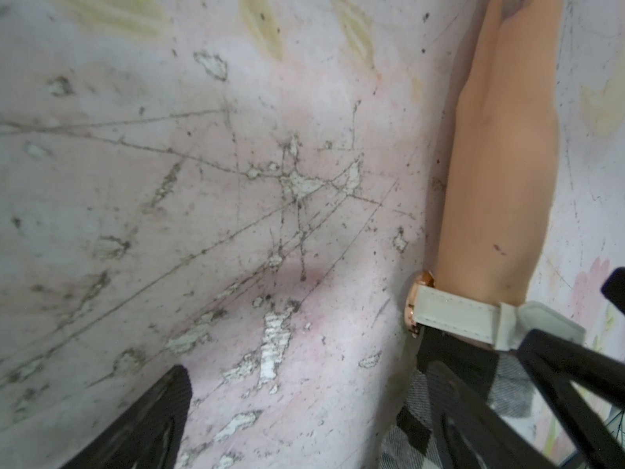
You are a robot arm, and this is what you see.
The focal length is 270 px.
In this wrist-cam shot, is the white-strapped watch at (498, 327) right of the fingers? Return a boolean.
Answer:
True
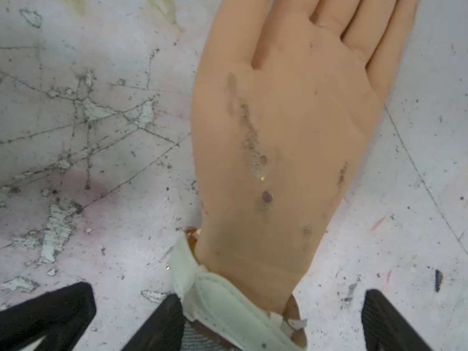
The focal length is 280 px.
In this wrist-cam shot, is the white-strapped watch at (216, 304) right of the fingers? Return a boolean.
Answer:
False
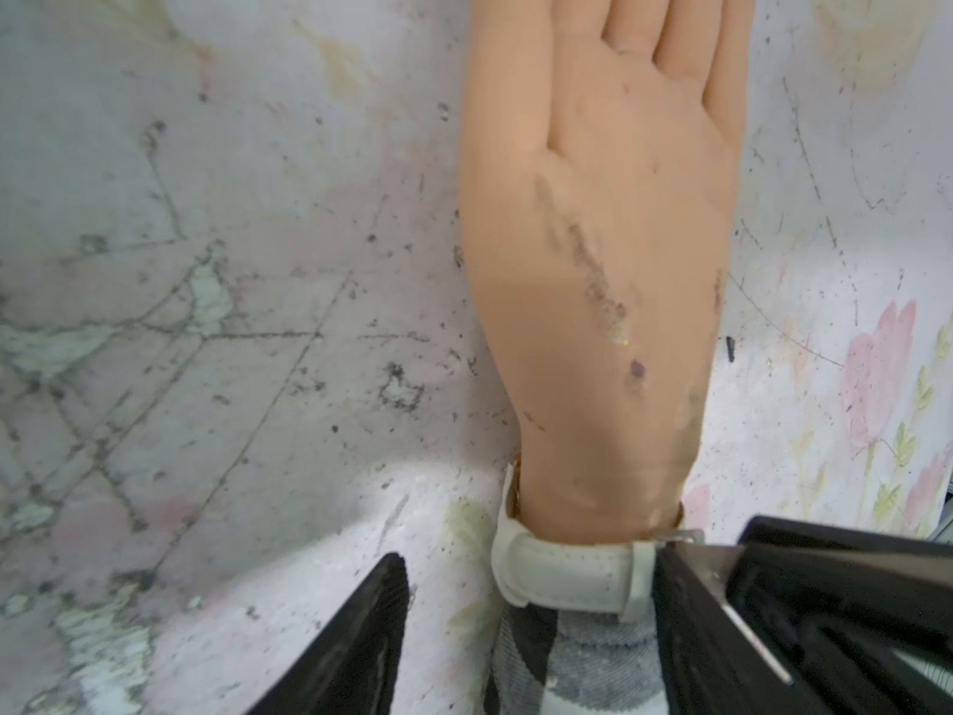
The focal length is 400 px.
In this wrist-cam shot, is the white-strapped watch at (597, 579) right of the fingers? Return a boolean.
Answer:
True
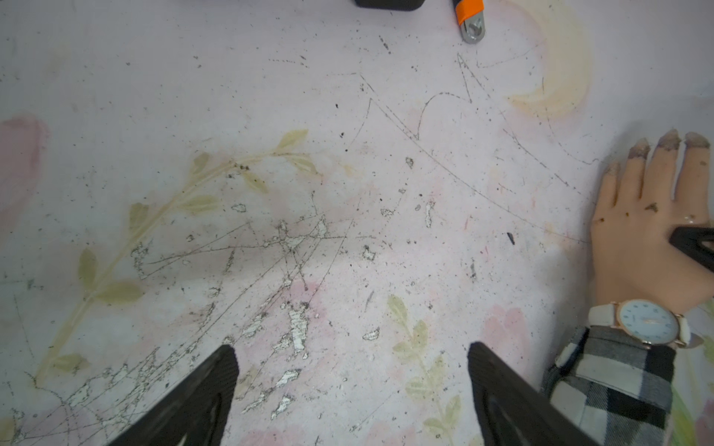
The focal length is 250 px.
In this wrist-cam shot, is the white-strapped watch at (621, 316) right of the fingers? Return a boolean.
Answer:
True
